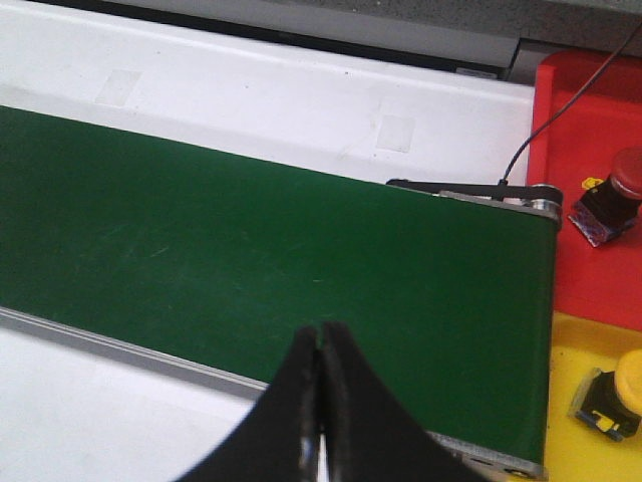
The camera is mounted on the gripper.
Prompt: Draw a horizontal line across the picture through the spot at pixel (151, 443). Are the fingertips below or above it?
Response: Above

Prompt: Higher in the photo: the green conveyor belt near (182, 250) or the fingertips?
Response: The green conveyor belt near (182, 250)

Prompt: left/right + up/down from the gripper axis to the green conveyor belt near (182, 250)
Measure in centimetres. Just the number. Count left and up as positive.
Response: 9.2, -5.4

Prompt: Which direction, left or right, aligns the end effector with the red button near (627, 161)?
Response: right

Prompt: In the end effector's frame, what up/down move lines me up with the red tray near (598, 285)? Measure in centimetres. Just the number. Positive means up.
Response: -9.8

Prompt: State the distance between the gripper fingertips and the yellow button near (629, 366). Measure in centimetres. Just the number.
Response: 22.8

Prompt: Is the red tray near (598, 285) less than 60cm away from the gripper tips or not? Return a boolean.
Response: True

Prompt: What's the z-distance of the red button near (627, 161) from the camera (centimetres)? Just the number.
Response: 33.3

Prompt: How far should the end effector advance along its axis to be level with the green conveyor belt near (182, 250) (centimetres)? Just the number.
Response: 19.5

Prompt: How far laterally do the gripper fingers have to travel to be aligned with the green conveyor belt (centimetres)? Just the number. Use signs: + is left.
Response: 9.2

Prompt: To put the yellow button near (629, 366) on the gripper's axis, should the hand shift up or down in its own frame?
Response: down

